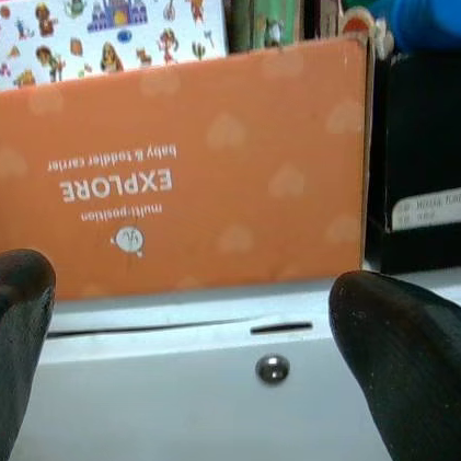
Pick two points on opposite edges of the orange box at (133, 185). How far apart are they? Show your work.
Physical size ≈ 13.1 cm
Endpoints: (116, 75), (151, 292)
Size in pixels = sqrt((151 - 116)^2 + (292 - 75)^2) = 220 px
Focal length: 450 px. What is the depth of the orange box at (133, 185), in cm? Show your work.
Depth = focal length * physical size / size in pixels = 450 * 13.1 / 220 = 26.8 cm
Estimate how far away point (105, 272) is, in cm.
28.2
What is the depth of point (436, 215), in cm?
24.1
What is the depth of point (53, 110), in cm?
23.8
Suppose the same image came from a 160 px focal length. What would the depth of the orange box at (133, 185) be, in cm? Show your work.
Depth = focal length * physical size / size in pixels = 160 * 13.1 / 220 = 9.5 cm
